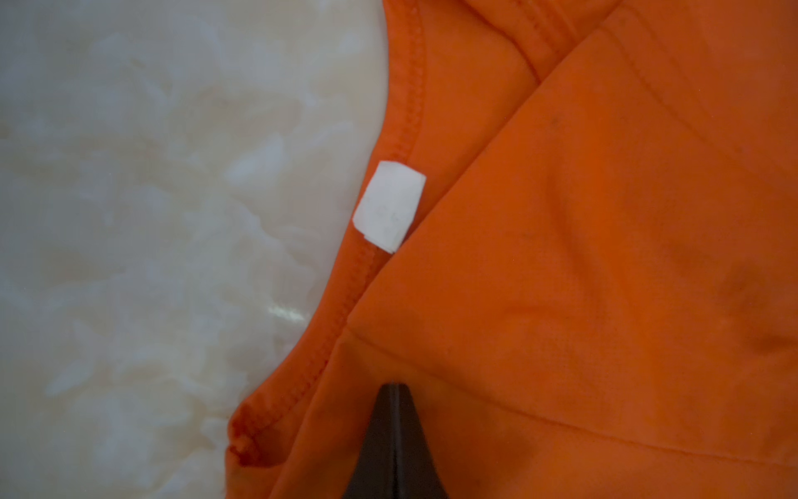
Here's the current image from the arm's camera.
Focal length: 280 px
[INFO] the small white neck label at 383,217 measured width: 1.9 cm
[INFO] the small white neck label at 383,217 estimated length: 2.7 cm
